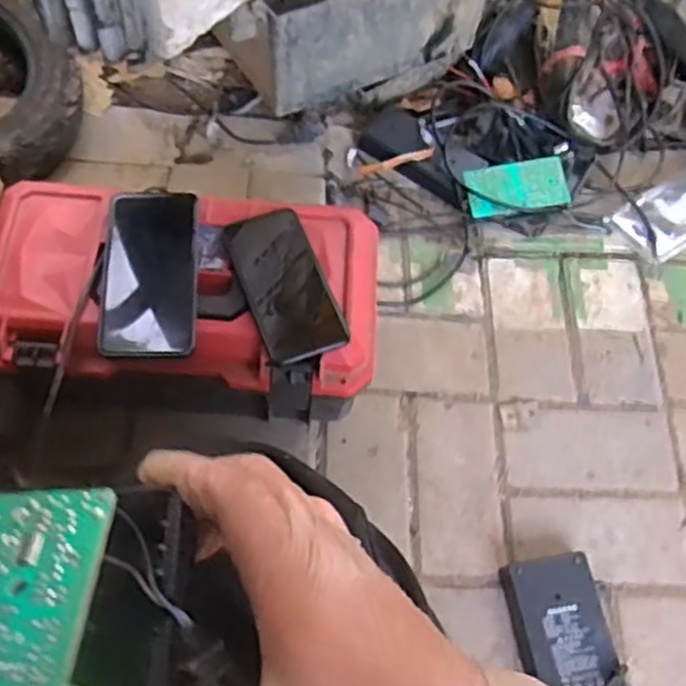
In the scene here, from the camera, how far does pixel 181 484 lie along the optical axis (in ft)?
0.839

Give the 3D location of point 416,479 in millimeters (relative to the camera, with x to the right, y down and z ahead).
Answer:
(78, 144, 781)

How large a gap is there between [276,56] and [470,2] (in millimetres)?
279

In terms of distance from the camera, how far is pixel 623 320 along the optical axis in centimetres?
87.3

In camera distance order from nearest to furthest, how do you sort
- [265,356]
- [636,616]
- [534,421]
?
1. [265,356]
2. [636,616]
3. [534,421]

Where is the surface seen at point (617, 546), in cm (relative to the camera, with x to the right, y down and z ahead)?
(28.3, 21.0, 75.8)

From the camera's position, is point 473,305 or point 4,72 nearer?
point 473,305

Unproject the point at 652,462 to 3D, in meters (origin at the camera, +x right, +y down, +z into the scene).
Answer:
(0.337, 0.130, 0.801)

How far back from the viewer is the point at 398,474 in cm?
78.0

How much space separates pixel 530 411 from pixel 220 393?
1.131 feet

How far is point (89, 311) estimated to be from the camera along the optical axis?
63.2cm

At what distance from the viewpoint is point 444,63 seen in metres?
1.007

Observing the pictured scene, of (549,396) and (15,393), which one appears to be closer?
(15,393)

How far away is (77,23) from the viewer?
0.551 m

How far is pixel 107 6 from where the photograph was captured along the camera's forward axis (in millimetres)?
527

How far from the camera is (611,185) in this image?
947 millimetres

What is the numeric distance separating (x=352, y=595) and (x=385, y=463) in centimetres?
55.0

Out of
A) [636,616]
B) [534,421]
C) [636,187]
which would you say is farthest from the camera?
[636,187]

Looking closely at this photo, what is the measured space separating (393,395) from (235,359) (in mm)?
240

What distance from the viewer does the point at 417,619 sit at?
0.251m

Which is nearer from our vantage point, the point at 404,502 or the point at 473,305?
the point at 404,502

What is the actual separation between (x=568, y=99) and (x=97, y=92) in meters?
0.614

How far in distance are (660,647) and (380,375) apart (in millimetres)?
390
